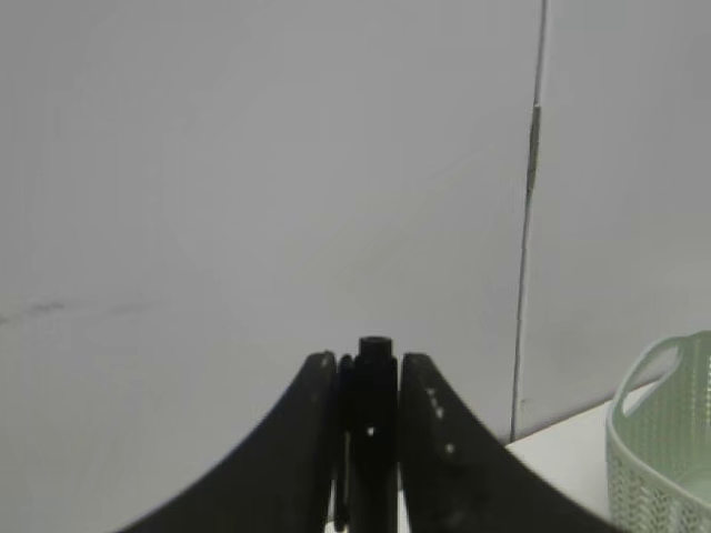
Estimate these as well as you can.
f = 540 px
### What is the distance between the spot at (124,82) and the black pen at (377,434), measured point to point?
16.4 centimeters

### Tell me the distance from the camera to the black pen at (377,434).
10.3 centimeters

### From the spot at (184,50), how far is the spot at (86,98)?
4.0 centimeters

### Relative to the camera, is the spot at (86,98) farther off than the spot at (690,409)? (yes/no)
no

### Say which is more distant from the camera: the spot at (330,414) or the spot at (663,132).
the spot at (663,132)

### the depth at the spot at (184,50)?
20.8 centimeters

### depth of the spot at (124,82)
20.2 centimeters

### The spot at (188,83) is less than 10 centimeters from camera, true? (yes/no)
no

